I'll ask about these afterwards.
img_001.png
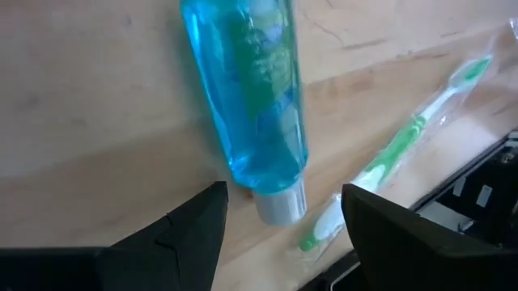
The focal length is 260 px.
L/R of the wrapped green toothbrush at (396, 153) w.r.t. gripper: right
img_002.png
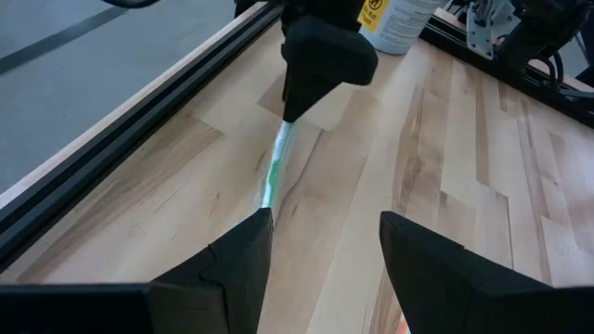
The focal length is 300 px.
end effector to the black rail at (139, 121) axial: 0.149 m
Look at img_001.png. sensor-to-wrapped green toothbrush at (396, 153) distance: 0.167 m
